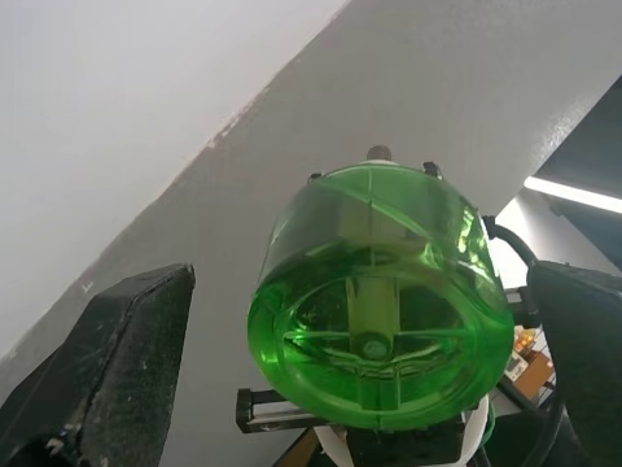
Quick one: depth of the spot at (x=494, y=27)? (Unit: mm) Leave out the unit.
708
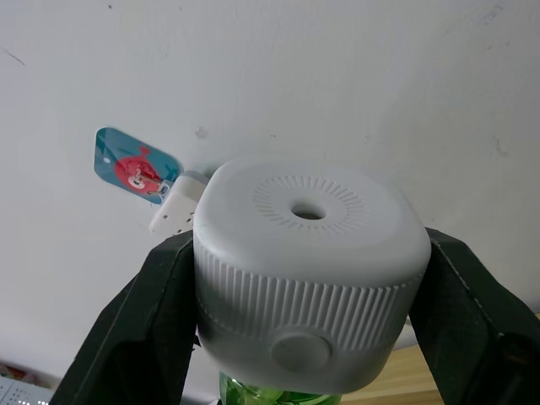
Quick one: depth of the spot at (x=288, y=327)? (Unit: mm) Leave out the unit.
69
